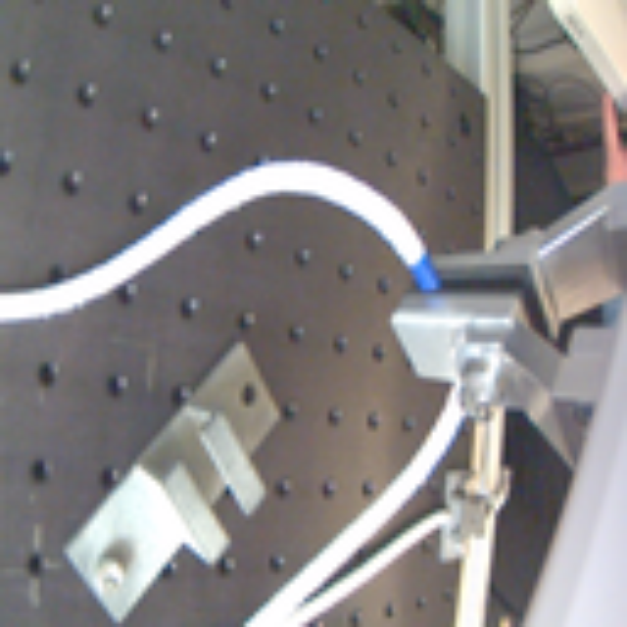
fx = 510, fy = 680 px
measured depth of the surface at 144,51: 7 inches
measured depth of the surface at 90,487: 7 inches
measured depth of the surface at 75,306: 6 inches
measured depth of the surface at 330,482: 9 inches
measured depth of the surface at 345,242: 9 inches
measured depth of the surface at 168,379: 7 inches
